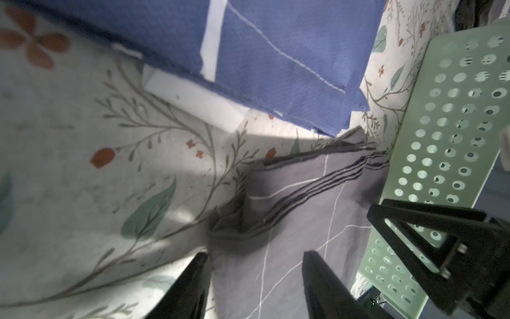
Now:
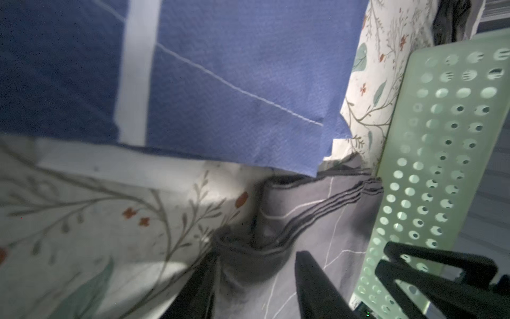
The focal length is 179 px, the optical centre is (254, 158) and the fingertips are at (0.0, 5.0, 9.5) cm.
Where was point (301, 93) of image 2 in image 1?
[328, 61]
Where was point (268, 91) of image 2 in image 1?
[301, 55]
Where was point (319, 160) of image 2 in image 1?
[339, 124]
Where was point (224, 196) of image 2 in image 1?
[258, 147]
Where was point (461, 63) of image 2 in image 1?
[481, 48]
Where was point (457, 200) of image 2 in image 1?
[469, 182]
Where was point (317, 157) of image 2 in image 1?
[338, 119]
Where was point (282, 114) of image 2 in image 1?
[311, 77]
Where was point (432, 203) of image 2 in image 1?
[443, 185]
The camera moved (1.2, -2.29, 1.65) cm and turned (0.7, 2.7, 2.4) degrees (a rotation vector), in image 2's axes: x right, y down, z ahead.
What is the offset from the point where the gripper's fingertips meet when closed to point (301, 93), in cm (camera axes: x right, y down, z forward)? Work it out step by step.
Match in image 1: (328, 61)
Lens distortion: small
Without the rotation = (328, 61) rotated by (-0.7, -2.7, -2.4) degrees = (314, 63)
Parallax in y = 63 - 93 = -30 px
Pixels from centre = 63 - 158 = -95 px
Depth = (focal length * move down - pixels from centre * move ahead) / parallax = (179 * (-2.29) - (-95) * 1.65) / (-30) = (-409.91 - (-156.75)) / (-30) = -253.16 / (-30) = 8.4 cm
Right of the camera: about 2.2 cm
Down from the camera: about -2.9 cm
From the fingertips = (right, down, depth) - fingertips = (2.2, -2.9, 8.4) - (0.0, 5.0, 9.5) = (2.2, -7.9, -1.1) cm
Between the fingers? no
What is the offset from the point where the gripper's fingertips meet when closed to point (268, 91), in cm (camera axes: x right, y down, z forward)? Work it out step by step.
Match in image 1: (301, 55)
Lens distortion: small, but non-square pixels can throw off triangulation
Estimated depth: about 7.8 cm
Right of the camera: about 0.6 cm
Down from the camera: about -2.7 cm
From the fingertips = (right, down, depth) - fingertips = (0.6, -2.7, 7.8) - (0.0, 5.0, 9.5) = (0.6, -7.7, -1.7) cm
Between the fingers? no
